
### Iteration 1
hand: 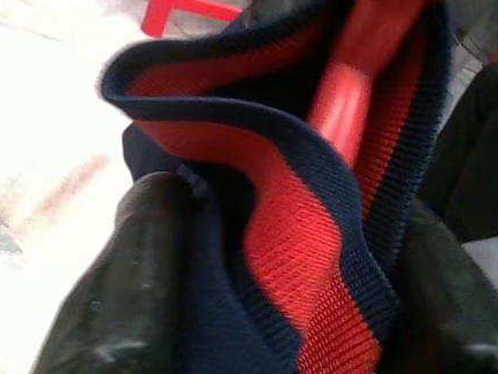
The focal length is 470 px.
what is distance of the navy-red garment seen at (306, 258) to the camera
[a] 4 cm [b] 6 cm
b

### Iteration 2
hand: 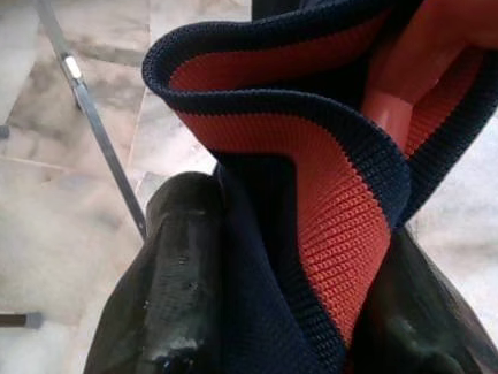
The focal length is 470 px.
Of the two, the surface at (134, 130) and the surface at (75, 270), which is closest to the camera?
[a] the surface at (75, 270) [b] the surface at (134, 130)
a
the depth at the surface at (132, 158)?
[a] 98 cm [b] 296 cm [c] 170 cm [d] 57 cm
a
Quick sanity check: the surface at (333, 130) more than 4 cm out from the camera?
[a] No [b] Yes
b

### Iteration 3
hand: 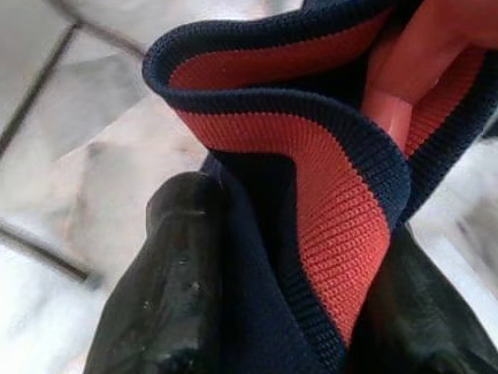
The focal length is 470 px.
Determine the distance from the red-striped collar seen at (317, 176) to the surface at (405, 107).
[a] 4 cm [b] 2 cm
b
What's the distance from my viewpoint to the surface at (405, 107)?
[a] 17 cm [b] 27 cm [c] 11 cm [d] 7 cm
d
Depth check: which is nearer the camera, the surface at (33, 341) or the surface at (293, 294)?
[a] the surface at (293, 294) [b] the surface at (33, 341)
a
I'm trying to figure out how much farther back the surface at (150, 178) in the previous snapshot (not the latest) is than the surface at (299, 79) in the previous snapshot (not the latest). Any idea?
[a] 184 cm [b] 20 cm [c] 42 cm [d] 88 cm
d
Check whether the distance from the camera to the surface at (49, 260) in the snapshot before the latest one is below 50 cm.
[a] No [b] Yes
a
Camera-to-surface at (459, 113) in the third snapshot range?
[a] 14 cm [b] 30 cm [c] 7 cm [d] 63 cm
c
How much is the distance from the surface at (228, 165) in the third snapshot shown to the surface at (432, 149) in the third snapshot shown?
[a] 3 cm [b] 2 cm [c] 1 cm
a
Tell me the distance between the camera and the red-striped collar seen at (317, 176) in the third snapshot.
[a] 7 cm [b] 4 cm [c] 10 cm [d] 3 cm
a
